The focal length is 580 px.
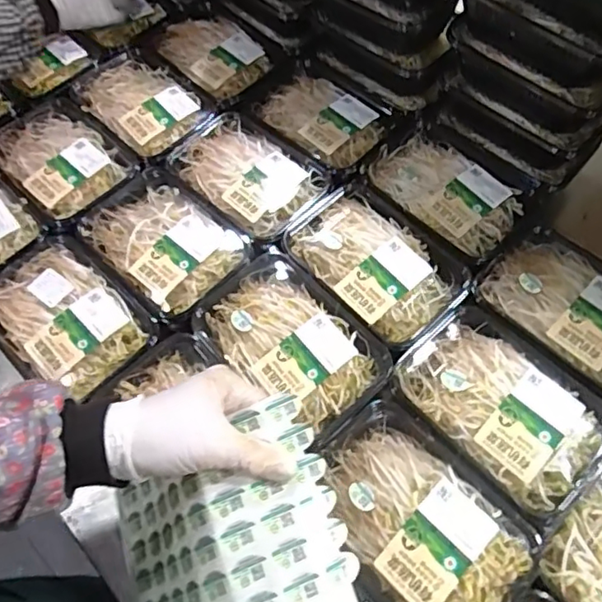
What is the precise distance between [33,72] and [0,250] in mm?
270

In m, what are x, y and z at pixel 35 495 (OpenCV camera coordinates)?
(-0.156, 0.113, 0.358)

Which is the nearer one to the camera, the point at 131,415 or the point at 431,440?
the point at 131,415

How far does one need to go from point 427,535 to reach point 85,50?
2.330 feet

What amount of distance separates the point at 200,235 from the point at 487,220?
0.309 metres

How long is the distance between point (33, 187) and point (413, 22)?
1.508 feet

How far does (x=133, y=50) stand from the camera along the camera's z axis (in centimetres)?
76.8

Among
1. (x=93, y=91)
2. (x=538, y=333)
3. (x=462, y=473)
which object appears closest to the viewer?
(x=462, y=473)

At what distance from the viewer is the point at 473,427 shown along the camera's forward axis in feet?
1.694

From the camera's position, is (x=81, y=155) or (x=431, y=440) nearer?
(x=431, y=440)

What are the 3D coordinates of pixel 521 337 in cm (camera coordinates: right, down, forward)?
(21.1, 3.3, 55.2)

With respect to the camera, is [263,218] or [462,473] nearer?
[462,473]

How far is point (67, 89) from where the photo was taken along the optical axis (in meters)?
0.730

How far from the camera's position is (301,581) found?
371 mm

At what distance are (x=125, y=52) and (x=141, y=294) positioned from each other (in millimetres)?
374

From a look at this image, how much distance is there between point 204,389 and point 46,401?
0.095m

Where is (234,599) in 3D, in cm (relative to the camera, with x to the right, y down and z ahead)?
(-4.0, 18.0, 37.3)

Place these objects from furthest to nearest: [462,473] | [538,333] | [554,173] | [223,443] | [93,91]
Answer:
[93,91]
[554,173]
[538,333]
[462,473]
[223,443]

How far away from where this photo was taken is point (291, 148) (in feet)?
2.234

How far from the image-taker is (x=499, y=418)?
1.676 feet

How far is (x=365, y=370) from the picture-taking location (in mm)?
563

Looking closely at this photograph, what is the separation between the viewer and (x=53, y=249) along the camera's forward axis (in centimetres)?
63.2

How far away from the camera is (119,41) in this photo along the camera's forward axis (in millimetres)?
774
